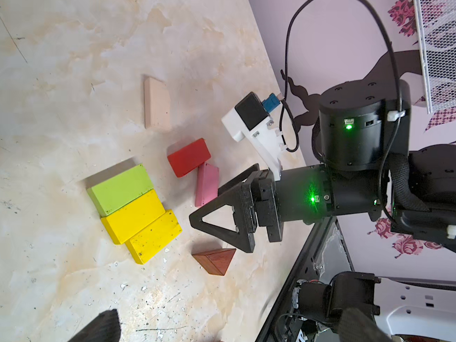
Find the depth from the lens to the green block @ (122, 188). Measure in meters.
Approx. 0.243 m.
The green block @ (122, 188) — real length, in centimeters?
Approx. 6.1 cm.
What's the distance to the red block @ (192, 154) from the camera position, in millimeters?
Approx. 324 mm.
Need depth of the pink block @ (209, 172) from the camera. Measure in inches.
Approx. 13.4 in.
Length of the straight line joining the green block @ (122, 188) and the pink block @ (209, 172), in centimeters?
Approx. 12.9 cm.
